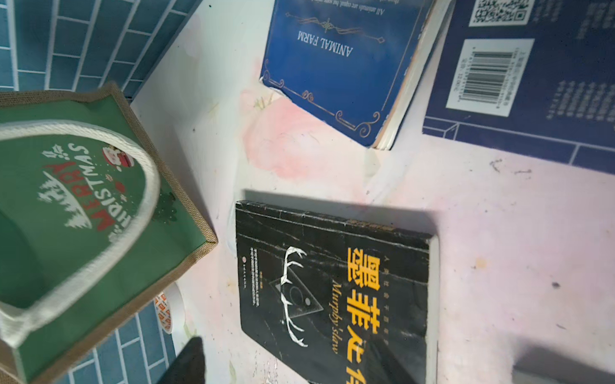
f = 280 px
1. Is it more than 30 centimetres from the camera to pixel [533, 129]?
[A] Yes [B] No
[B]
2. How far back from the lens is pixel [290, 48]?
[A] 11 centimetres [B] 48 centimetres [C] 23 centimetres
[C]
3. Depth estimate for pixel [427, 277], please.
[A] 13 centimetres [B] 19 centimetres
[B]
